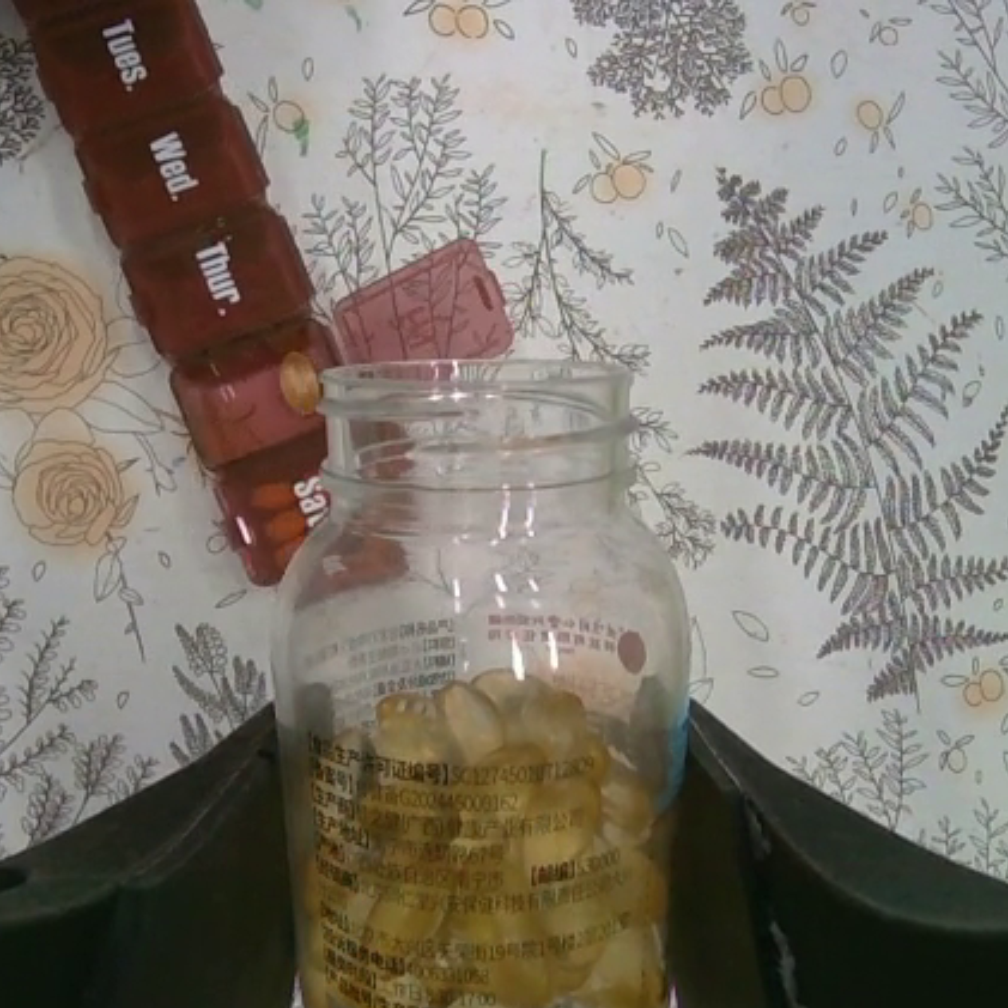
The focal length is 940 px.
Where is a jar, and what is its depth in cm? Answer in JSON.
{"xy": [482, 628], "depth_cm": 10.1}
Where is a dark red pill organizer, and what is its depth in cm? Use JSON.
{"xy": [130, 70], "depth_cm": 21.8}
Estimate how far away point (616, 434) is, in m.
0.106
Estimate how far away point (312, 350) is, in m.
0.228
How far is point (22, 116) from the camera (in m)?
0.235
